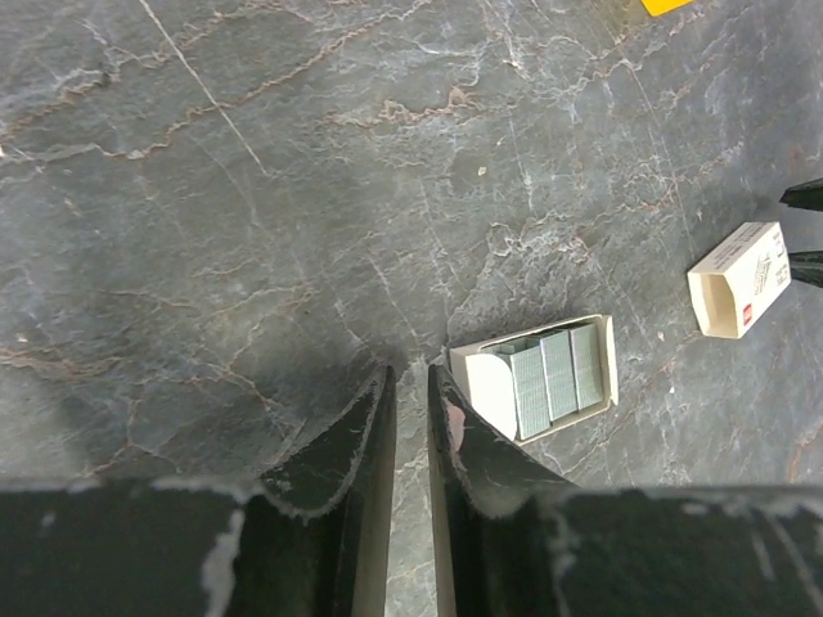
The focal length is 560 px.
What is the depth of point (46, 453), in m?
0.111
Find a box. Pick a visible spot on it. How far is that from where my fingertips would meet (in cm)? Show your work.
Where the fingertips would meet: at (409, 379), depth ~ 14.9 cm
Box: at (738, 279), depth ~ 22.5 cm
Forward = object depth - fingertip depth = 22.5 - 14.9 = 7.6 cm
Right of the fingertips ~ 13.3 cm
Down from the fingertips ~ -3.1 cm
Total distance = sqrt(forward**2 + right**2 + down**2) = sqrt(7.6**2 + 13.3**2 + (-3.1)**2) = 15.6 cm
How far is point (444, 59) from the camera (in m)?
0.161
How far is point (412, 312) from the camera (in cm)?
15.7
